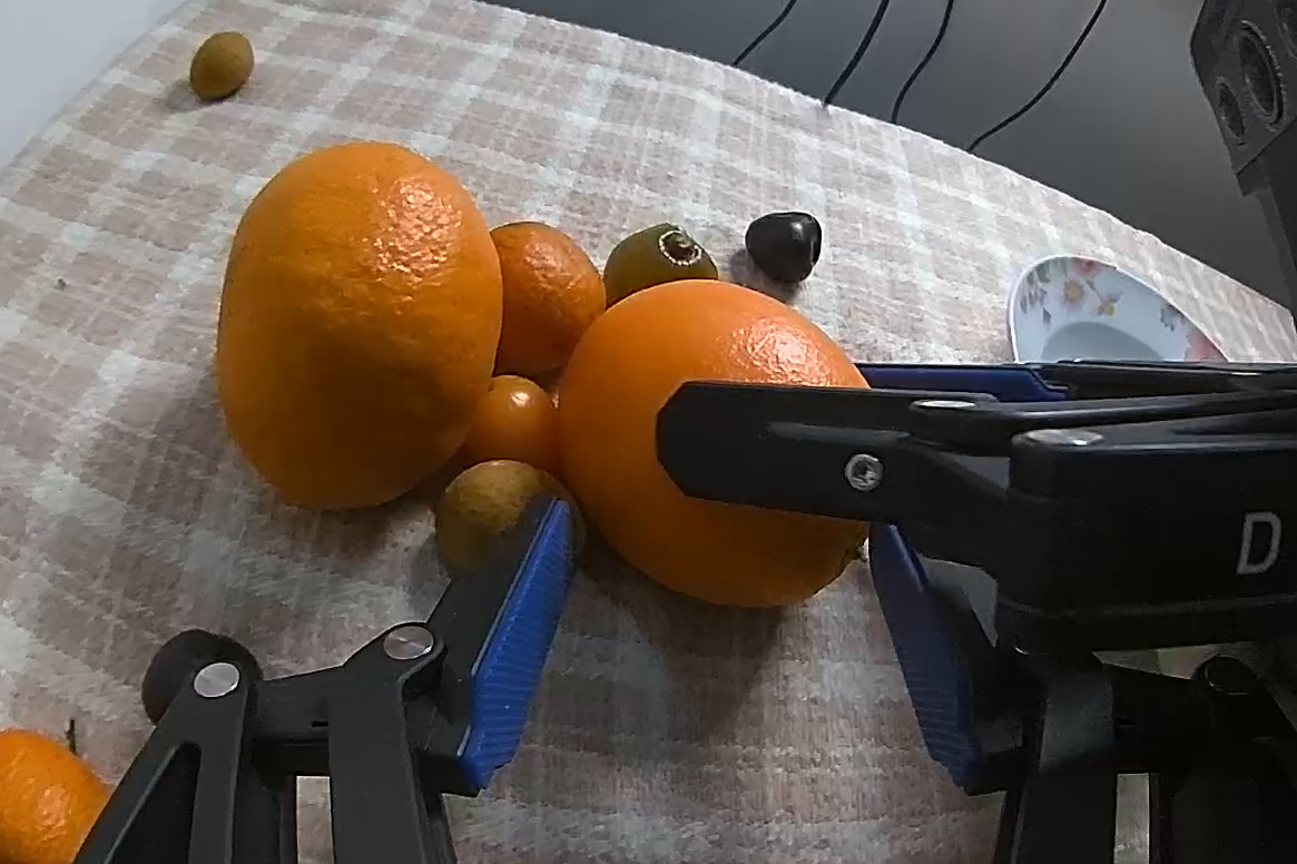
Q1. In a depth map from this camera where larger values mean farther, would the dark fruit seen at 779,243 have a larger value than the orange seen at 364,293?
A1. yes

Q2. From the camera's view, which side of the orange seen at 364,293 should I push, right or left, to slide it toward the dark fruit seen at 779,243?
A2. left

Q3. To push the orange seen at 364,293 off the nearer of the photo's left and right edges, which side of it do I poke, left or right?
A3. right

